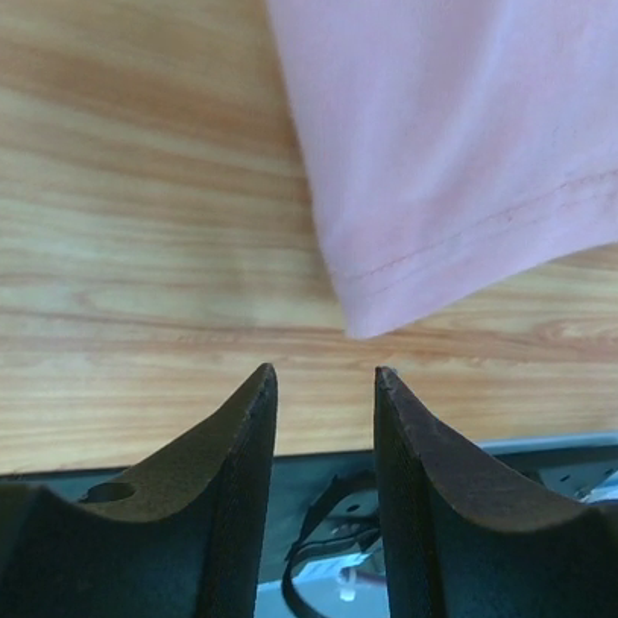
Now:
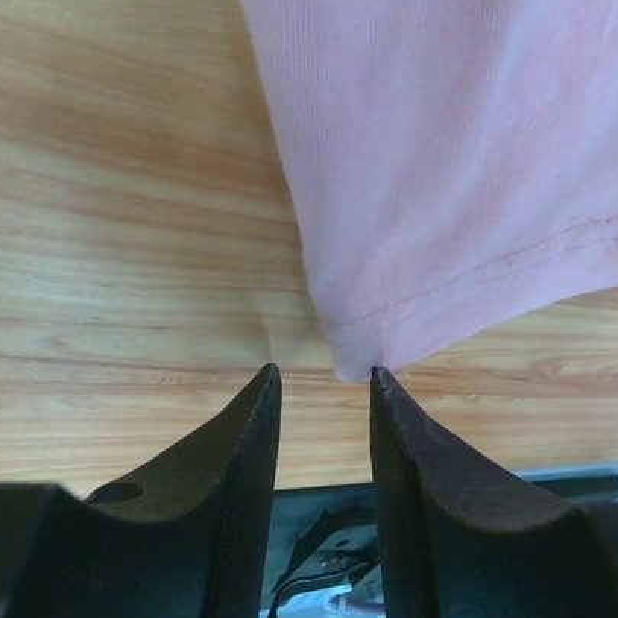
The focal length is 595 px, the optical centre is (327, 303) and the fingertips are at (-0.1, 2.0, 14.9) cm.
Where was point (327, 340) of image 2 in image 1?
[336, 297]
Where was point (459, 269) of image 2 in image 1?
[461, 224]
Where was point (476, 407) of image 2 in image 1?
[480, 371]
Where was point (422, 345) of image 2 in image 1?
[427, 302]
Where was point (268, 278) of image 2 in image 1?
[279, 235]
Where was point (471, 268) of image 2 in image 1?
[472, 223]
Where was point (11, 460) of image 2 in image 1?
[36, 419]
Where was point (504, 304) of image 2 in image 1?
[505, 261]
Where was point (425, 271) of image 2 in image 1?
[429, 226]
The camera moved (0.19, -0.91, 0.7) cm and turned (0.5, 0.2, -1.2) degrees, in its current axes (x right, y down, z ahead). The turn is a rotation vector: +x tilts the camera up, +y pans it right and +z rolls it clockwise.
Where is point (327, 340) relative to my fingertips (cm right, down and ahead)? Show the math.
In image 1: (336, 297)
Lens distortion: small
Corrected for the turn = (336, 297) rotated by (-0.5, -0.2, 1.2) degrees = (334, 302)
Parallax in y = 302 - 340 = -38 px
Pixels from centre = 302 - 303 = -1 px
Depth = (focal length · move down - pixels from centre · move ahead) / parallax = (595 · (-0.91) - (-1) · 0.7) / (-38) = (-541.45 - (-0.7)) / (-38) = -540.75 / (-38) = 14.2 cm
Right of the camera = (x - centre x) · depth / focal length = (327 - 327) · 14.2 / 595 = 0.0 cm
Down from the camera = (y - centre y) · depth / focal length = (340 - 303) · 14.2 / 595 = 0.9 cm
Offset = (right, down, depth) - fingertips = (0.0, 0.9, 14.2) - (-0.1, 2.0, 14.9) = (0.1, -1.1, -0.7) cm
If I closed now, would that point be between the fingertips? maybe
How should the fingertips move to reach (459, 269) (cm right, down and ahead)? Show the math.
In image 1: (461, 224)
Lens distortion: small
Corrected for the turn = (461, 224) rotated by (-0.5, -0.2, 1.2) degrees = (460, 232)
Parallax in y = 232 - 269 = -37 px
Pixels from centre = 232 - 303 = -71 px
Depth = (focal length · move down - pixels from centre · move ahead) / parallax = (595 · (-0.91) - (-71) · 0.7) / (-37) = (-541.45 - (-49.7)) / (-37) = -491.75 / (-37) = 13.3 cm
Right of the camera = (x - centre x) · depth / focal length = (459 - 327) · 13.3 / 595 = 3.0 cm
Down from the camera = (y - centre y) · depth / focal length = (269 - 303) · 13.3 / 595 = -0.8 cm
Offset = (right, down, depth) - fingertips = (3.0, -0.8, 13.3) - (-0.1, 2.0, 14.9) = (3.1, -2.8, -1.6) cm
If I closed now, would that point be between the fingertips? no
